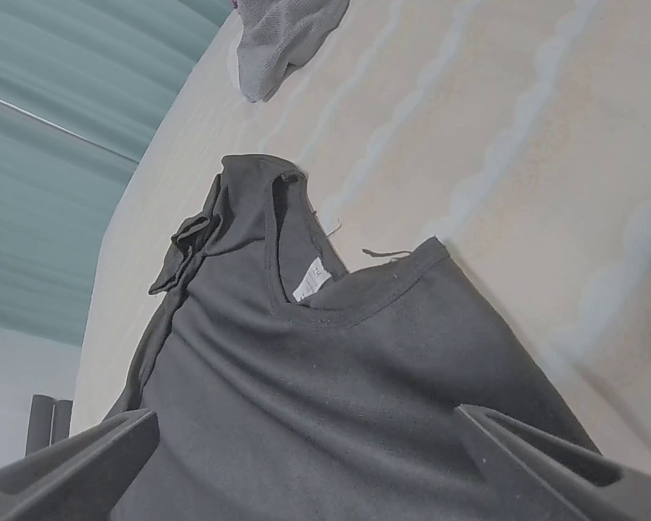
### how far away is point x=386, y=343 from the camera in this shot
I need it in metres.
0.150 metres.

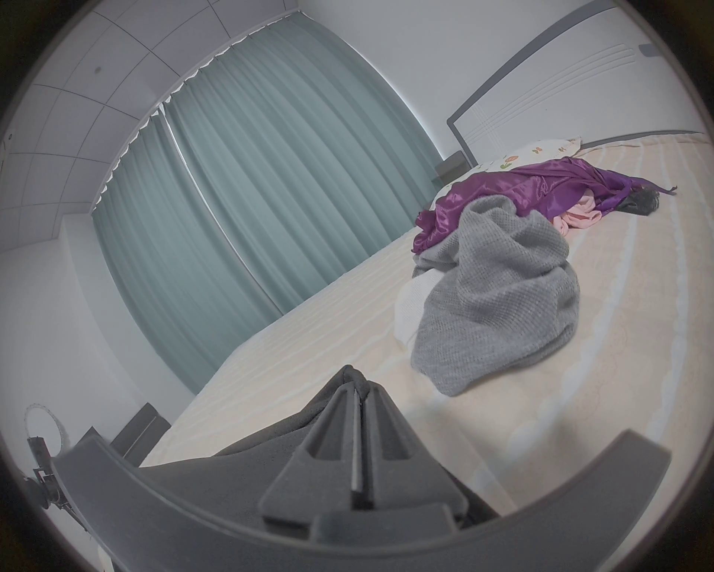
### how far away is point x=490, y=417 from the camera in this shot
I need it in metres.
0.104 metres.

